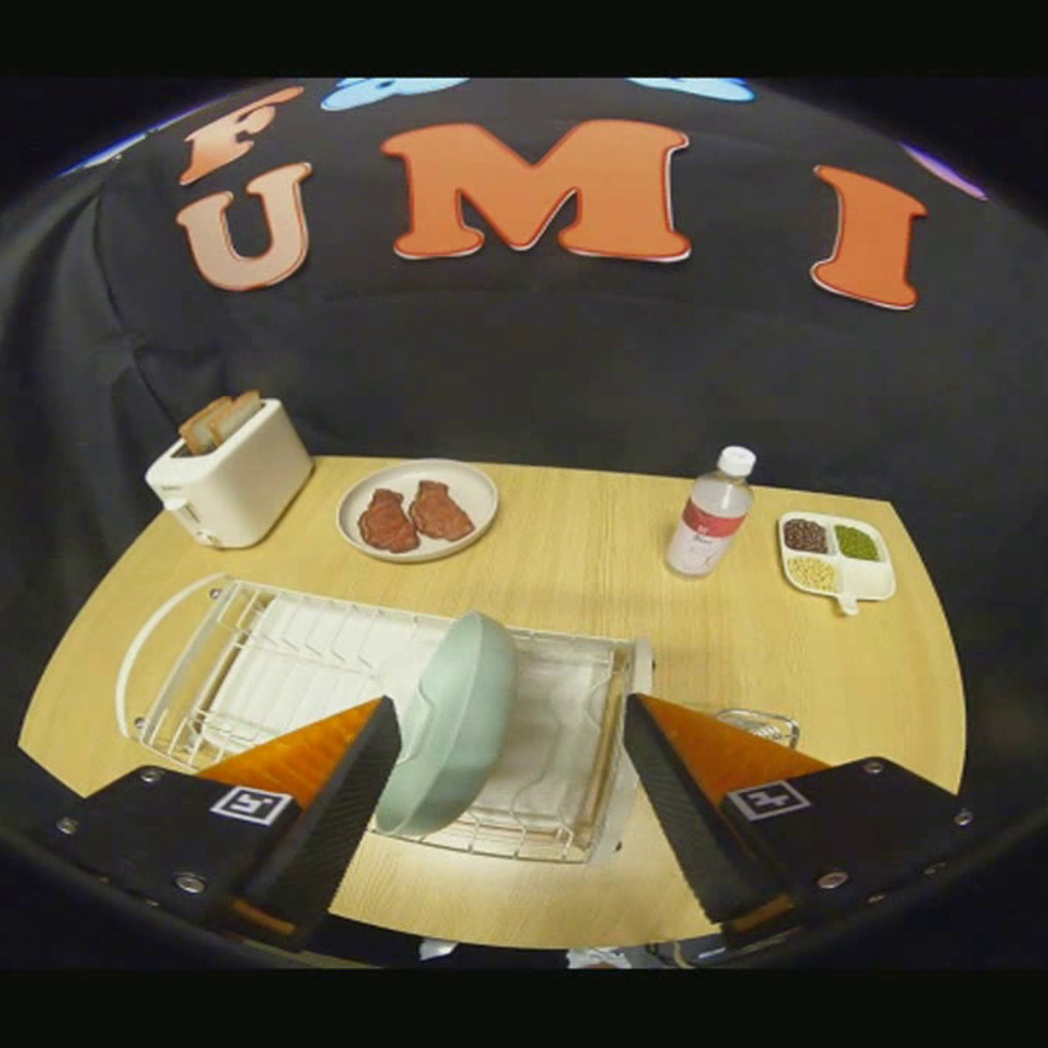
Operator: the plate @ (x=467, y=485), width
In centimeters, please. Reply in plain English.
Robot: In reality, the plate @ (x=467, y=485) is 21.1 centimeters wide.
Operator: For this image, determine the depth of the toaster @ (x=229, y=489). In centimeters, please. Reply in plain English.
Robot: The toaster @ (x=229, y=489) lies at roughly 43.7 centimeters from the camera.
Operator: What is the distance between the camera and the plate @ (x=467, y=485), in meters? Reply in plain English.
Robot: The depth of the plate @ (x=467, y=485) is 0.540 meters.
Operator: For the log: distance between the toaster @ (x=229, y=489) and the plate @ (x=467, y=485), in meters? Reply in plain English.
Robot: The actual distance between the toaster @ (x=229, y=489) and the plate @ (x=467, y=485) is close to 0.320 meters.
